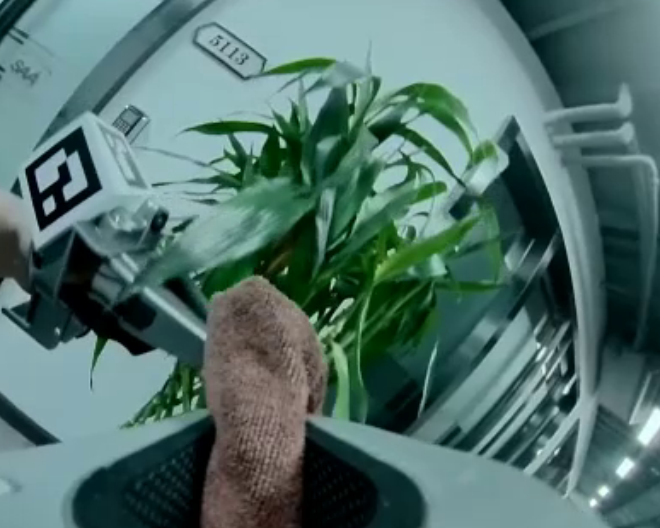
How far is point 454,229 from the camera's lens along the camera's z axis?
281mm

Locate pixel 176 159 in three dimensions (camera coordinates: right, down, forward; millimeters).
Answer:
(-441, -328, 650)

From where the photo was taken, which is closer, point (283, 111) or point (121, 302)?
point (121, 302)

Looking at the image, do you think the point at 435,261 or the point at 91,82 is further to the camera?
the point at 91,82

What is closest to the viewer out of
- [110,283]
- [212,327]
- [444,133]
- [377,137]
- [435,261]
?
[212,327]

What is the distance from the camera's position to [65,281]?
0.099m

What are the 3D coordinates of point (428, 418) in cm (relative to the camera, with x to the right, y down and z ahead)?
(59.1, 83.6, 131.9)

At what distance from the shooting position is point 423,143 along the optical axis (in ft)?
1.297

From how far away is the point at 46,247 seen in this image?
0.090m

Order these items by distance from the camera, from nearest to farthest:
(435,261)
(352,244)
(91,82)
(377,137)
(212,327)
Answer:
(212,327), (352,244), (377,137), (435,261), (91,82)

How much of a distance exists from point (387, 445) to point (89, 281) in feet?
0.580

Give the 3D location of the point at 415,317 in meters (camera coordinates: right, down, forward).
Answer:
(0.154, 0.093, 0.463)

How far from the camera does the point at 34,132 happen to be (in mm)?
467

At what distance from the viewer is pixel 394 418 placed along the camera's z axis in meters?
1.205

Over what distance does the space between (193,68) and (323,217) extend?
0.786 metres

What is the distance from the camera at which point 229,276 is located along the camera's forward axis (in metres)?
0.264

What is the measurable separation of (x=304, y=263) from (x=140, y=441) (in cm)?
22.8

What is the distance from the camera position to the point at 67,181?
0.094 m

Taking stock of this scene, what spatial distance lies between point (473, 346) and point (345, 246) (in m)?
1.323

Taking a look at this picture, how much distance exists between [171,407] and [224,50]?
1011 millimetres

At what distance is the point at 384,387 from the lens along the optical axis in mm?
1130

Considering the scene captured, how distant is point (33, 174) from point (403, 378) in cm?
133.7

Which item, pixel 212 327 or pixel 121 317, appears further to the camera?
pixel 121 317
